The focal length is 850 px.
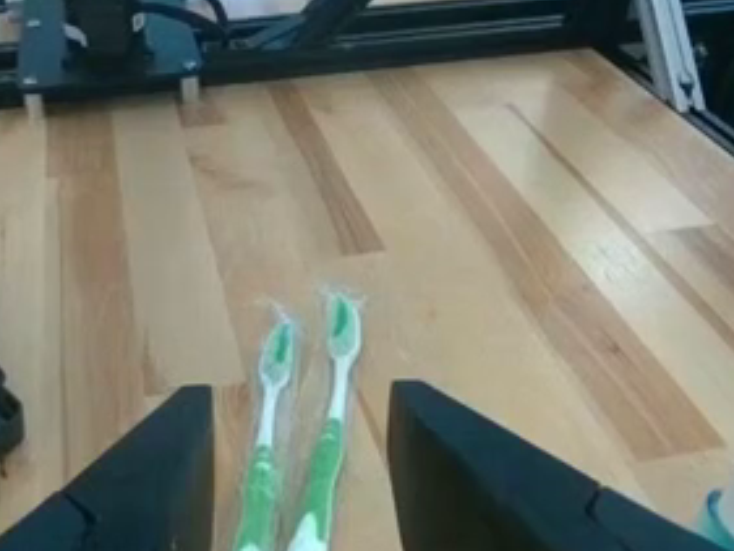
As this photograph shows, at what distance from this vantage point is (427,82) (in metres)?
0.610

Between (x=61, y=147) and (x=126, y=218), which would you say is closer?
(x=126, y=218)

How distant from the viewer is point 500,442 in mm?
90

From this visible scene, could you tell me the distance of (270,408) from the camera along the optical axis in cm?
34.2

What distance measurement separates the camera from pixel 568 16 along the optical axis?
651 millimetres

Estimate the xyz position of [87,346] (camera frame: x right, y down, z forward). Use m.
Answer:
(-0.127, 0.032, 0.372)

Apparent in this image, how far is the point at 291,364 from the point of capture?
36.1 centimetres

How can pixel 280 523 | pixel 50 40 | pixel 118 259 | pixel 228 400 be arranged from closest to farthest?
pixel 280 523
pixel 228 400
pixel 118 259
pixel 50 40

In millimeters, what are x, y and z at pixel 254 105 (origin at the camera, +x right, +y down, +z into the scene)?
(-78, -116, 570)

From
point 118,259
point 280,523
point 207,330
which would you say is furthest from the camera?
point 118,259

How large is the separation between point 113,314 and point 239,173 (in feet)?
0.467

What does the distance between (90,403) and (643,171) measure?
34.7 cm

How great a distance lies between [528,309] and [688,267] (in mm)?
92

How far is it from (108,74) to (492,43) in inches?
11.09

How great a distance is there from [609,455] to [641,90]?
0.345 meters

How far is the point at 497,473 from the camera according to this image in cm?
8.2

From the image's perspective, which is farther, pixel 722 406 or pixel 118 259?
pixel 118 259

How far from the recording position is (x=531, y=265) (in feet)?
1.451

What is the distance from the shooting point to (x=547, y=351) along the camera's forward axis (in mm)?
390

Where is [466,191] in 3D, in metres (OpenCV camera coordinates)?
(0.054, -0.048, 0.495)

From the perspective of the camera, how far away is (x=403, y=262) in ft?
1.430

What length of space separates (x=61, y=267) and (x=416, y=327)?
0.594ft

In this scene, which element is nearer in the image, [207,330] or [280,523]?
[280,523]
